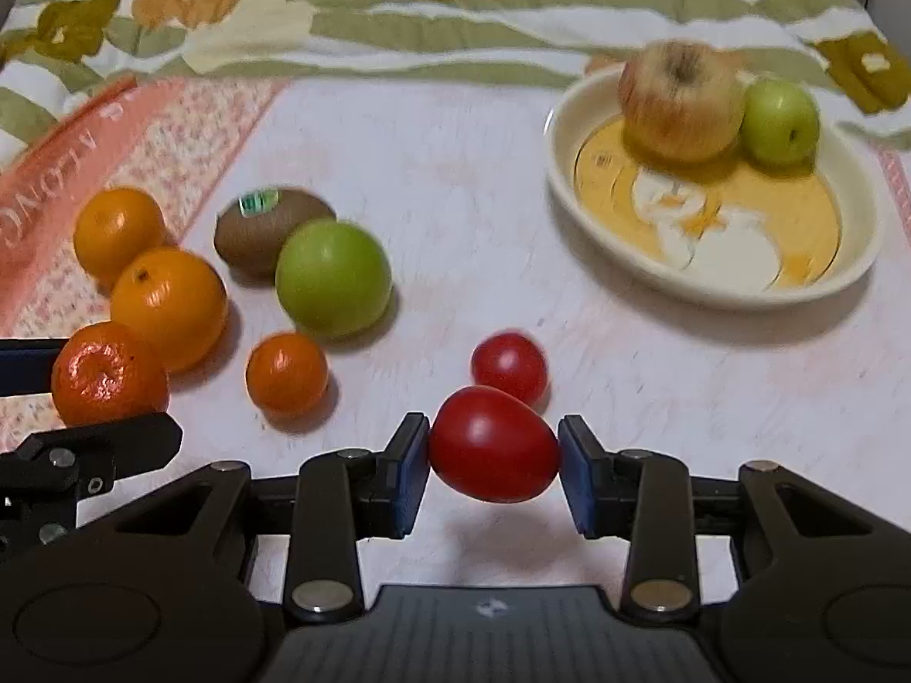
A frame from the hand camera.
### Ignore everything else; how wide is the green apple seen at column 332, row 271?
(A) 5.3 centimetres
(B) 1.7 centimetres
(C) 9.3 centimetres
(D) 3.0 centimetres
A

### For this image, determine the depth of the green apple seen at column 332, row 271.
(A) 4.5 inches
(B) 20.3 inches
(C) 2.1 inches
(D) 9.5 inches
D

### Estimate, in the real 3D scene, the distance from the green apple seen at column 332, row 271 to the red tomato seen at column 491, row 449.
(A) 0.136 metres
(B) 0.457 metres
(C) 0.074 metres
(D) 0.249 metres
A

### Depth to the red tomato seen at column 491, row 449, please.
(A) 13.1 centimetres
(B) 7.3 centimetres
A

